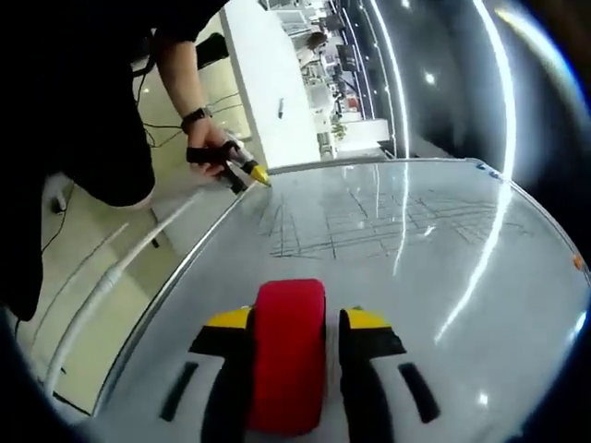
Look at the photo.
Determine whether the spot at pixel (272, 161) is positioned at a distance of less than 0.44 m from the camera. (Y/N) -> N
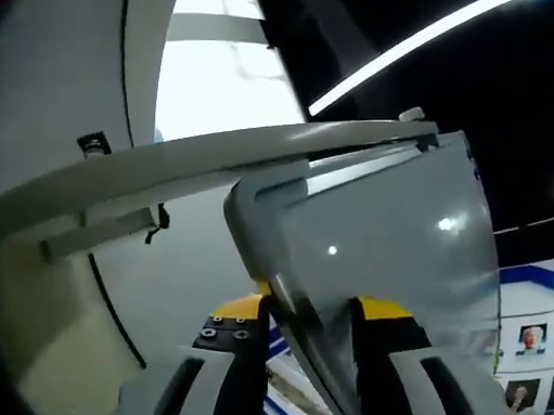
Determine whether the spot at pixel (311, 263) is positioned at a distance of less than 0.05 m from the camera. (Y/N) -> N
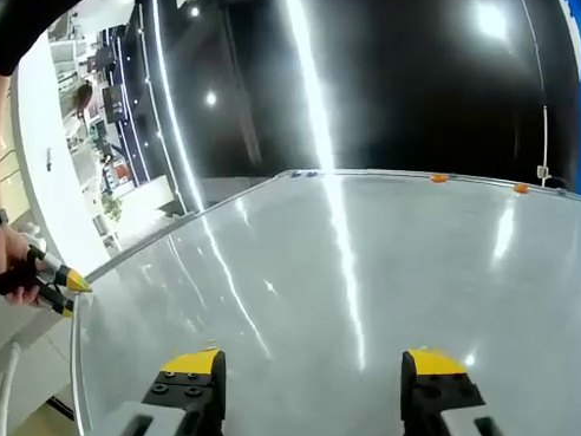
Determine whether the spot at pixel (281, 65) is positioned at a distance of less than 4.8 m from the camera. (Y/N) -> Y
